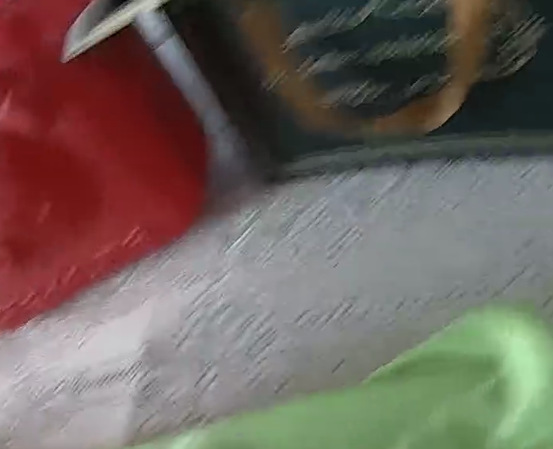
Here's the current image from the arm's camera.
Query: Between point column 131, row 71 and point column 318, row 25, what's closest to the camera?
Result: Closer: point column 318, row 25
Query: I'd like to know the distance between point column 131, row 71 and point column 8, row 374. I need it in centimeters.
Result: Just about 21.6 centimeters.
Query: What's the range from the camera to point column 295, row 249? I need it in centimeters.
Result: About 24.3 centimeters from the camera.
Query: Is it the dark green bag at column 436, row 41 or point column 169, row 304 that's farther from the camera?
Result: Point column 169, row 304 is further away.
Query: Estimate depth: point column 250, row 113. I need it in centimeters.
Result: Somewhere near 28.5 centimeters.
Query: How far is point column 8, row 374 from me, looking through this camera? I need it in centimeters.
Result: Looks like 29.6 centimeters.
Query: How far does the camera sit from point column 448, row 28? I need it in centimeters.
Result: 21.2 centimeters from the camera.
